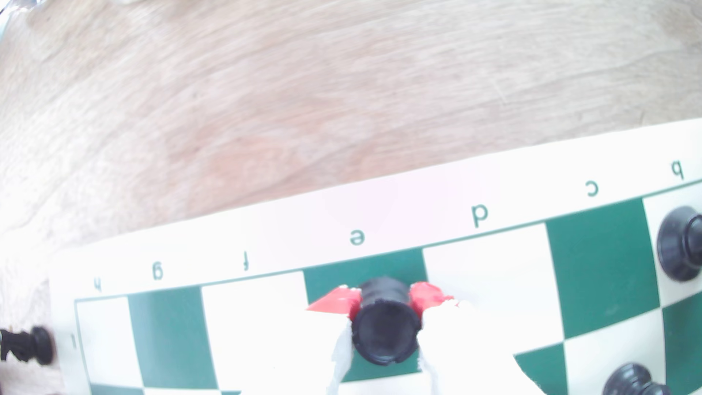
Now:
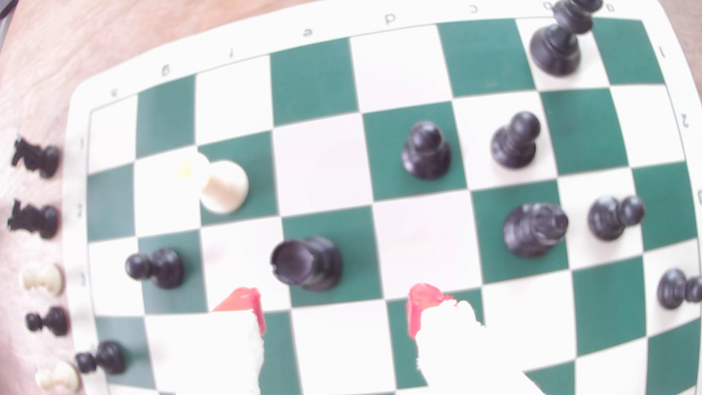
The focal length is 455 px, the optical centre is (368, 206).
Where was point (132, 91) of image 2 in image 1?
[119, 290]
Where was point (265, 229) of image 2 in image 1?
out of view
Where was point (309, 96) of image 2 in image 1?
hidden
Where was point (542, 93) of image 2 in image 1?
[665, 310]
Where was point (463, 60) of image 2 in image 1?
[580, 280]
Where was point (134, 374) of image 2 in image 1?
out of view
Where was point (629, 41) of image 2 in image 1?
out of view
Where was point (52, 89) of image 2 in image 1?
[26, 246]
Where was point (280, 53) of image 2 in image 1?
[318, 269]
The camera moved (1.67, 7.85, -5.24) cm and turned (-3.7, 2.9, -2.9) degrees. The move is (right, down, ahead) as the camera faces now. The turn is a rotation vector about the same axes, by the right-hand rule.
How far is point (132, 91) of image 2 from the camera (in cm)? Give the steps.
In image 1: (119, 290)
Lens distortion: too large to triangulate
Depth by eye ~ 19.8 cm
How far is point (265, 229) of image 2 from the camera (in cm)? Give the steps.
In image 1: out of view, so can't triangulate
Depth by eye ~ 17.9 cm
